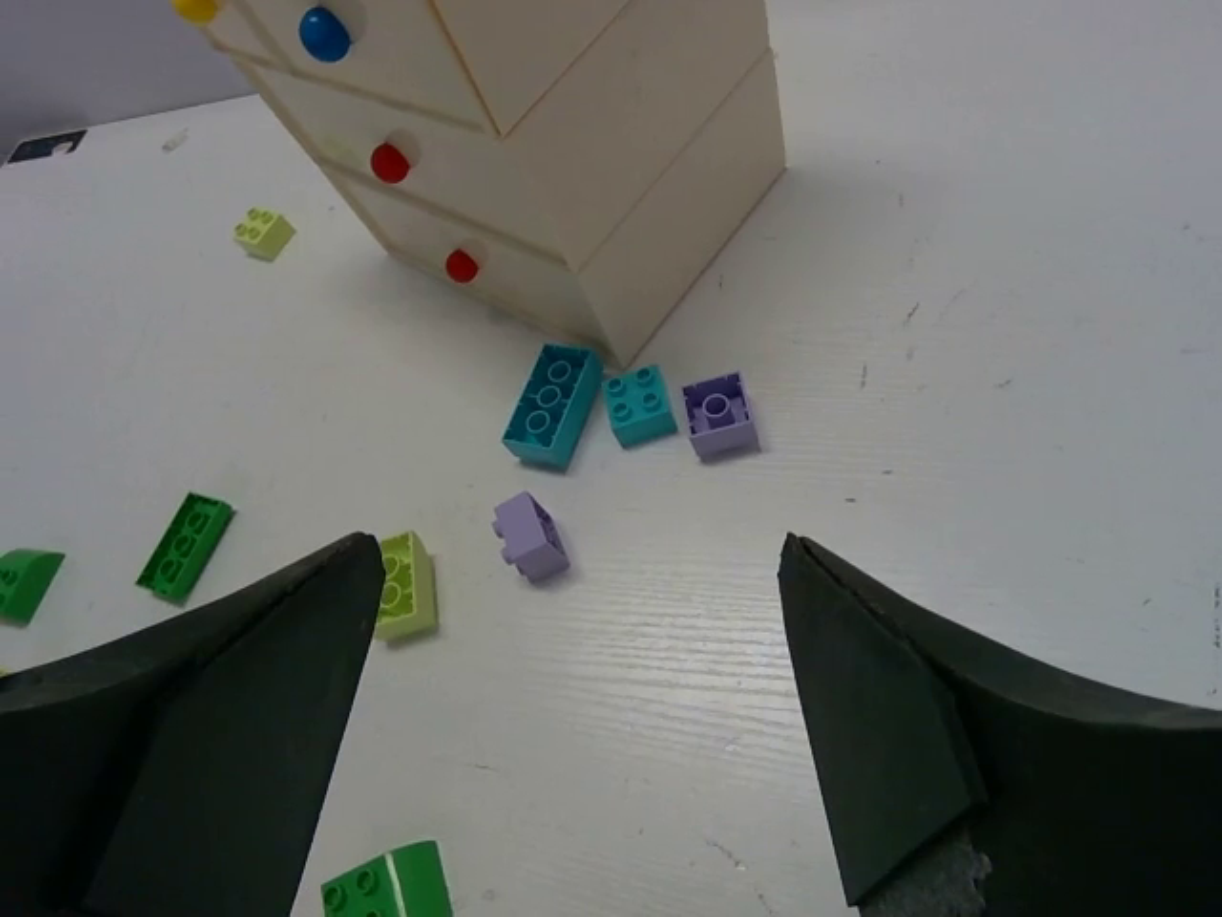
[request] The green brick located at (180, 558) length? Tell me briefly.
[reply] 2.5 inches end to end.
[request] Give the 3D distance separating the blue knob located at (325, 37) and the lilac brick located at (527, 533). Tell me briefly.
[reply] About 8.7 inches apart.
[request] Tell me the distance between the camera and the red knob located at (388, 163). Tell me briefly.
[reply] Estimated at 14.6 inches.
